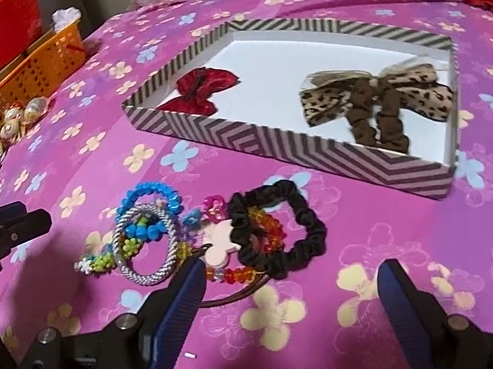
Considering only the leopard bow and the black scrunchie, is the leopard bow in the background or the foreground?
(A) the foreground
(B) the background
B
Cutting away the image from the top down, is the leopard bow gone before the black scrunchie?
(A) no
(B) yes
B
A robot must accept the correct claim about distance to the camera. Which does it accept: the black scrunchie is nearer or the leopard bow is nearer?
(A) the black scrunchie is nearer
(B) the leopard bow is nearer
A
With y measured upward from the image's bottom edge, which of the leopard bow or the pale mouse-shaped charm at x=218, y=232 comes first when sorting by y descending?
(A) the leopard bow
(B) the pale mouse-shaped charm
A
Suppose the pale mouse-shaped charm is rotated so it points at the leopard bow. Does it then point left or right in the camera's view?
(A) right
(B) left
A
